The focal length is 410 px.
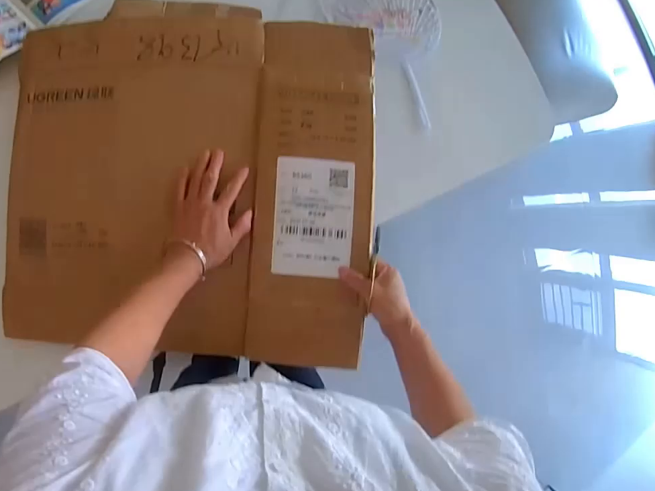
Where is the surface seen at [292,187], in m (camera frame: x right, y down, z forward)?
(-0.044, -0.076, 0.533)

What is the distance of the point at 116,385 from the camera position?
266 mm

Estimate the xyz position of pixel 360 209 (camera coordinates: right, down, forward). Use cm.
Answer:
(4.4, -4.7, 53.9)

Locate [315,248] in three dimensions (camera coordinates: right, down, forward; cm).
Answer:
(-1.5, 0.4, 53.4)

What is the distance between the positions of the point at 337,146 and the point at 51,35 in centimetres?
45.5

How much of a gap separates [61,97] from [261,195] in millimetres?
323

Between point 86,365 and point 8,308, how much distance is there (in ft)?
1.104

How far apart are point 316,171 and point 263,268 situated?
14.4cm

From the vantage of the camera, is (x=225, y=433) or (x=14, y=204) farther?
(x=14, y=204)

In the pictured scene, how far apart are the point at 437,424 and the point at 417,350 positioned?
9.1cm

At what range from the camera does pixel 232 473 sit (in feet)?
0.657

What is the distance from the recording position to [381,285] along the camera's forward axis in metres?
0.502

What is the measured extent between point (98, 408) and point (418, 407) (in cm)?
34.4

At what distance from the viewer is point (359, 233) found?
0.540 metres

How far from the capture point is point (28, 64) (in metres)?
0.454

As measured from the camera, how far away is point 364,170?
0.543 m

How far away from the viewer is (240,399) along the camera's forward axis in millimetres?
284

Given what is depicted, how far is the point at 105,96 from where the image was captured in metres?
0.484

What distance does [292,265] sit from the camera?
530 millimetres
